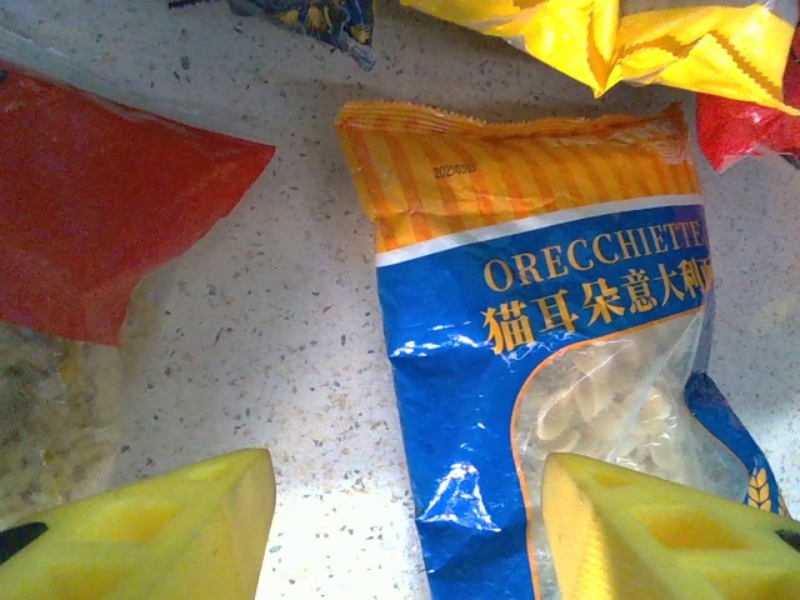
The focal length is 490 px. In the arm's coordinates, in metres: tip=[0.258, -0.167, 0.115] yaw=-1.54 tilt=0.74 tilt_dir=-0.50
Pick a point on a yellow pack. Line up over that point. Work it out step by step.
Yellow pack: pixel (726, 46)
Where the gripper would land: (294, 424)
Offset right in the image ≈ 0.126 m
Offset up in the image ≈ 0.132 m
Image right, in the arm's axes = (cos(yaw), sin(yaw)) = (cos(-1.54), sin(-1.54)) = (0.031, -1.000)
Image up, in the arm's axes = (-sin(yaw), cos(yaw)) = (1.000, 0.031)
Move = offset right × image right + offset up × image up = 0.126 × (0.031, -1.000) + 0.132 × (1.000, 0.031) = (0.136, -0.122) m
Goal = tip + move = (0.258, -0.167) + (0.136, -0.122) = (0.394, -0.289) m
Length of the move = √(0.136² + (-0.122)²) = 0.183 m
Lined up before the move (within 0.02 m)? 0.183 ≥ 0.02, so no
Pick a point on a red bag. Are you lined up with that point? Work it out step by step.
Red bag: pixel (113, 186)
Where the gripper would land: (294, 424)
Offset right in the image ≈ -0.062 m
Offset up in the image ≈ 0.071 m
Image right, in the arm's axes = (cos(yaw), sin(yaw)) = (cos(-1.54), sin(-1.54)) = (0.031, -1.000)
Image up, in the arm's axes = (-sin(yaw), cos(yaw)) = (1.000, 0.031)
Move = offset right × image right + offset up × image up = -0.062 × (0.031, -1.000) + 0.071 × (1.000, 0.031) = (0.069, 0.064) m
Goal = tip + move = (0.258, -0.167) + (0.069, 0.064) = (0.327, -0.103) m
Length of the move = √(0.069² + 0.064²) = 0.094 m
Lined up (within 0.02 m)? 0.094 ≥ 0.02, so no
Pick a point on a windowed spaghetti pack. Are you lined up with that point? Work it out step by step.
Windowed spaghetti pack: pixel (545, 280)
Where the gripper would land: (294, 424)
Offset right in the image ≈ 0.076 m
Offset up in the image ≈ 0.052 m
Image right, in the arm's axes = (cos(yaw), sin(yaw)) = (cos(-1.54), sin(-1.54)) = (0.031, -1.000)
Image up, in the arm's axes = (-sin(yaw), cos(yaw)) = (1.000, 0.031)
Move = offset right × image right + offset up × image up = 0.076 × (0.031, -1.000) + 0.052 × (1.000, 0.031) = (0.054, -0.074) m
Goal = tip + move = (0.258, -0.167) + (0.054, -0.074) = (0.312, -0.241) m
Length of the move = √(0.054² + (-0.074)²) = 0.092 m
Lined up (within 0.02 m)? 0.092 ≥ 0.02, so no
